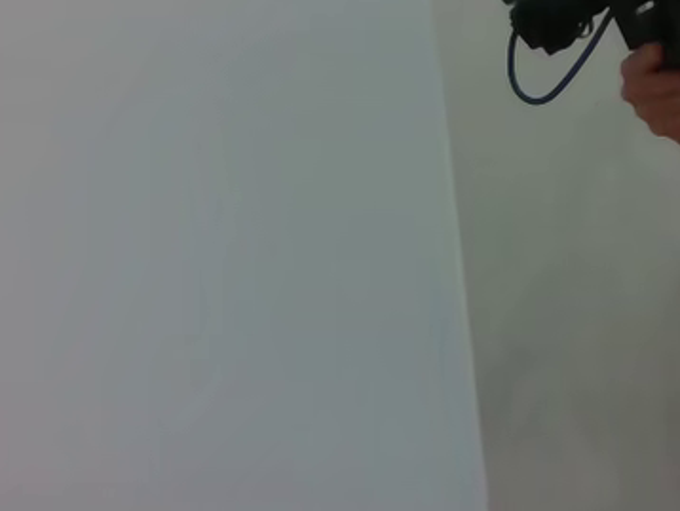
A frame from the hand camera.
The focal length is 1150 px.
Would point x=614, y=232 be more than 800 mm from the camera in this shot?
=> yes
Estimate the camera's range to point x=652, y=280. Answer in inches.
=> 72.9 in
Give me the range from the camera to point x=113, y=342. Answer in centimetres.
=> 80.8 cm
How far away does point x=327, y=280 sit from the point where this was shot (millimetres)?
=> 796 mm
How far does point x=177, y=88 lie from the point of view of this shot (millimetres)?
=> 805 mm
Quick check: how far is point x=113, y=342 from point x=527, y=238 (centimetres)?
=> 117.0 cm
